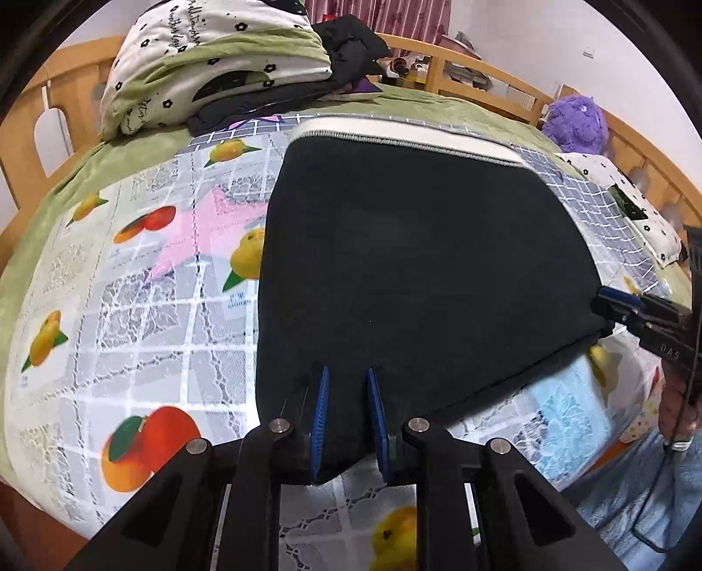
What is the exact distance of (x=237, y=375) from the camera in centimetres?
14.8

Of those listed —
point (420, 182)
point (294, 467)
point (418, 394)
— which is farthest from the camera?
point (420, 182)

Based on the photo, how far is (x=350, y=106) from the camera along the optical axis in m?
0.565

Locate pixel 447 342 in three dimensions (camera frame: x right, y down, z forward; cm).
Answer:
(5.7, 2.1, 14.4)

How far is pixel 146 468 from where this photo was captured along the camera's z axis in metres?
0.103

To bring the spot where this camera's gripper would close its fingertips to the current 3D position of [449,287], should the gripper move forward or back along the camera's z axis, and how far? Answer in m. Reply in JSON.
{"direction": "forward", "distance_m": 0.030}

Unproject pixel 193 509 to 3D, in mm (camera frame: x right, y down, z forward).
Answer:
(-37, 49, 43)

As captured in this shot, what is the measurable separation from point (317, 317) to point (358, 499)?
10.1cm

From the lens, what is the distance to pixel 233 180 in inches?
11.28

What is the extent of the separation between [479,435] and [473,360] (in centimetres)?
4.9

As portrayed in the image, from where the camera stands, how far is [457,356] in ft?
0.464

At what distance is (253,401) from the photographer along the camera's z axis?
0.461 feet

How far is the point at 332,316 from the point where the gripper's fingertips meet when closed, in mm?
33

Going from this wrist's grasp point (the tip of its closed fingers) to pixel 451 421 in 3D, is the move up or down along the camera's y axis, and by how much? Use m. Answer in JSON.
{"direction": "down", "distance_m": 0.032}

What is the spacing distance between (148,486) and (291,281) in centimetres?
12.6

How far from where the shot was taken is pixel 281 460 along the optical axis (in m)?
0.068

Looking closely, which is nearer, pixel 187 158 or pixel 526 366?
pixel 526 366

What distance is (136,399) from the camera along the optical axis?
126mm

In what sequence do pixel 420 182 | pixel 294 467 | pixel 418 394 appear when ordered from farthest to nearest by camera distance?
1. pixel 420 182
2. pixel 418 394
3. pixel 294 467

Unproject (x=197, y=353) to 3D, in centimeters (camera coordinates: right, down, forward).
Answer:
(-9.5, 3.1, 15.2)

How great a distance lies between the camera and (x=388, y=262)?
0.164m

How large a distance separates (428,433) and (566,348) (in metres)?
0.169

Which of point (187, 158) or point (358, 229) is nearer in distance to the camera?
point (358, 229)

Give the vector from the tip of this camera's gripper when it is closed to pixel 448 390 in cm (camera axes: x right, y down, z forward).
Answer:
(5.6, 1.2, 0.4)

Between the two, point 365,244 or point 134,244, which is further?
point 134,244

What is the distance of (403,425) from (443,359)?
72mm

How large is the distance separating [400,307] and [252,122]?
1.704 feet
